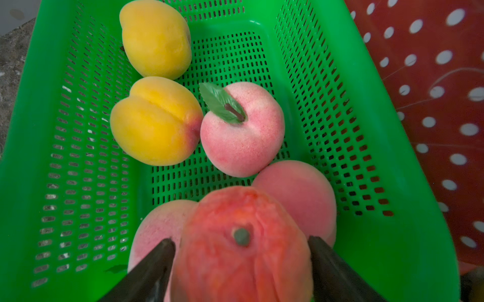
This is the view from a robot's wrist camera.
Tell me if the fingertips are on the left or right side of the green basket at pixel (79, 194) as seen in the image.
right
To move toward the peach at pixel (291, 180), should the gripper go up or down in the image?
up
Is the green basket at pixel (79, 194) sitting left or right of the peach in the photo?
left
